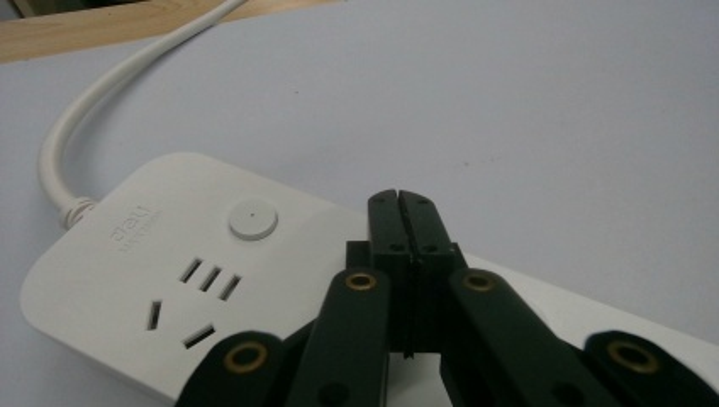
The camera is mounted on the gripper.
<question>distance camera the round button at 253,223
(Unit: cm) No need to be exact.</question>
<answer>Roughly 11 cm.</answer>
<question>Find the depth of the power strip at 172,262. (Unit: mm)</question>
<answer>Roughly 103 mm.</answer>
